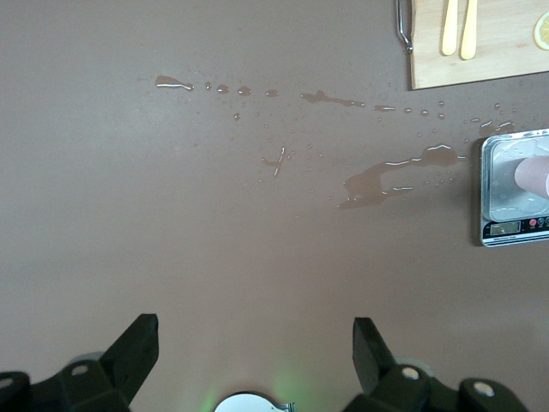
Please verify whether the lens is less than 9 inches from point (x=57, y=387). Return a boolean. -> True
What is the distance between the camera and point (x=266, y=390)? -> 27.9 inches.
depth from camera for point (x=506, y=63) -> 21.4 inches.
